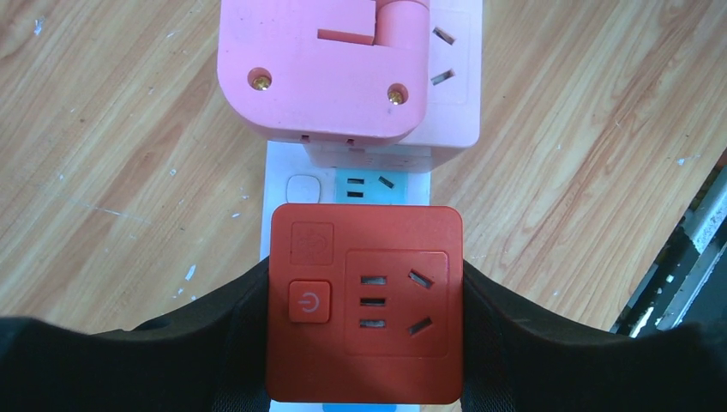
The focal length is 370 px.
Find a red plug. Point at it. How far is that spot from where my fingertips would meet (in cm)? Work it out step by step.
Where the fingertips would meet: pixel (368, 256), depth: about 14.9 cm
Red plug: pixel (364, 298), depth: about 11.0 cm
Ahead = object depth - fingertip depth = 11.0 - 14.9 = -3.9 cm
Right of the fingertips: about -0.1 cm
Down from the fingertips: about 0.8 cm
Total distance = sqrt(ahead^2 + right^2 + down^2) = sqrt((-3.9)^2 + (-0.1)^2 + 0.8^2) = 4.0 cm
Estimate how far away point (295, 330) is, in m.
0.11
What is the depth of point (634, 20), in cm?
22.0
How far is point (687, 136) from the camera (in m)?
0.22
